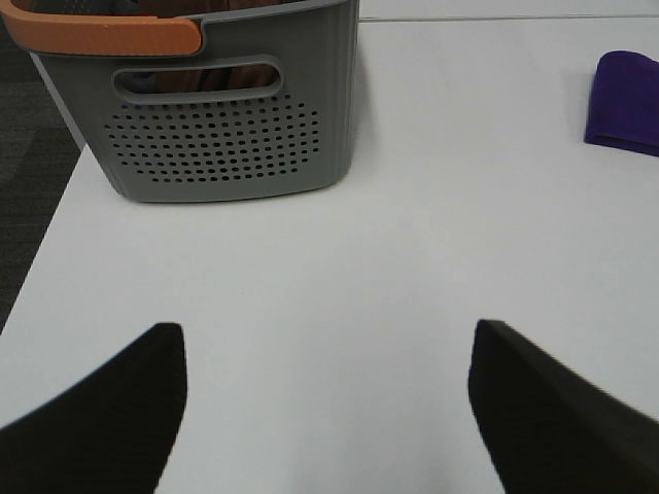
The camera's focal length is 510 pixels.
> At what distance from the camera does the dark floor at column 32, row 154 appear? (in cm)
It's roughly 167.9 centimeters from the lens.
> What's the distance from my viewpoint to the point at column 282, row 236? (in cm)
Looks like 45.5 centimeters.
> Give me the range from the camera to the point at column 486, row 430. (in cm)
The camera is 11.2 centimeters from the point at column 486, row 430.
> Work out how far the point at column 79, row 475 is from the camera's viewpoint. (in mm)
Estimated at 71 millimeters.
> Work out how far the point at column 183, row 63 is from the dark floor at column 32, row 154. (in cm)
About 159.3 centimeters apart.
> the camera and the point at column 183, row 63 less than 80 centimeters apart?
yep
